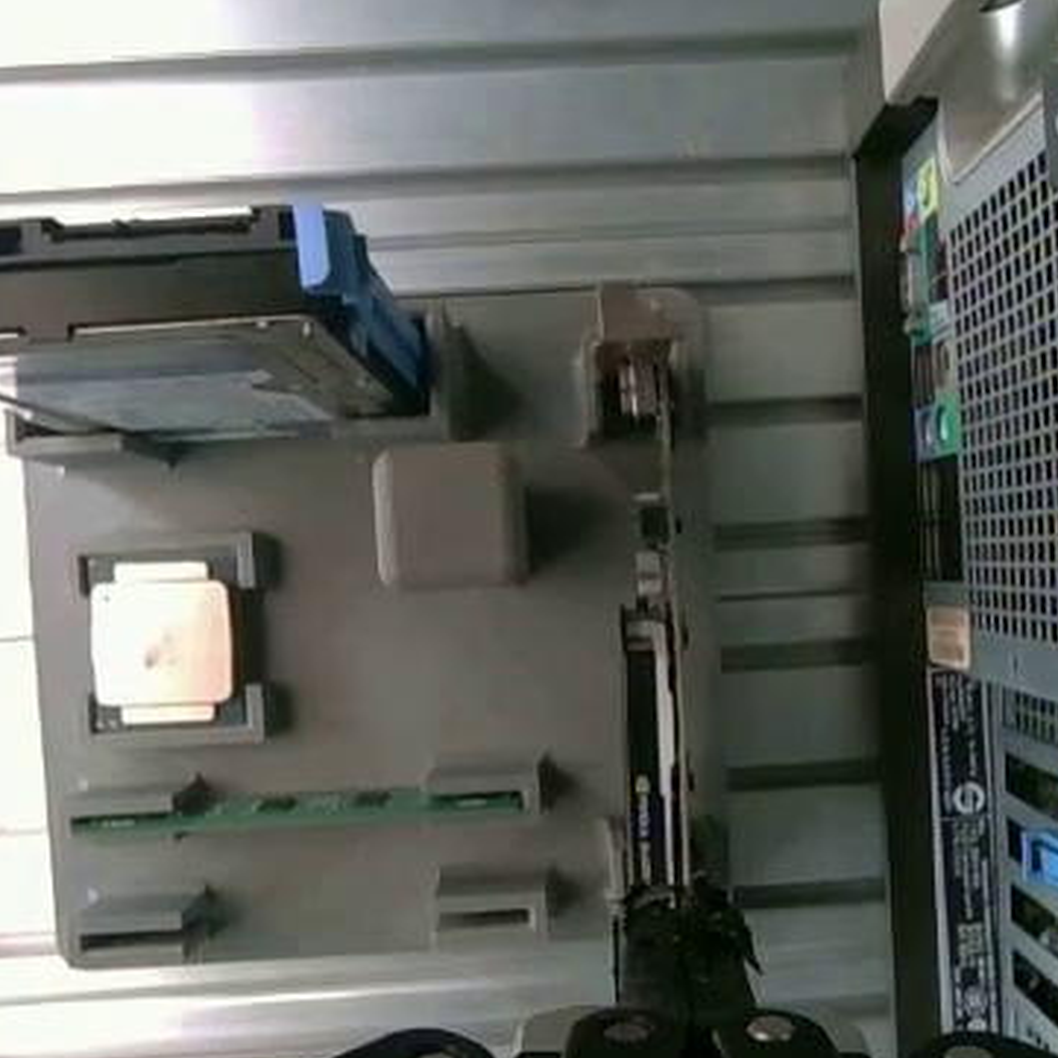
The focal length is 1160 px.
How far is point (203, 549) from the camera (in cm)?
35.6
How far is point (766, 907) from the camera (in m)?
0.38
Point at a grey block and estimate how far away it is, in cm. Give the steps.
Pixel: (446, 499)
Edges: (375, 521), (524, 511)
Apparent size = sqrt((524 - 375)^2 + (521 - 511)^2) = 149 px
Physical size ≈ 3.0 cm
Depth = focal length * physical size / apparent size = 1160 * 3.0 / 149 = 23.4 cm
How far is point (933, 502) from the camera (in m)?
0.35
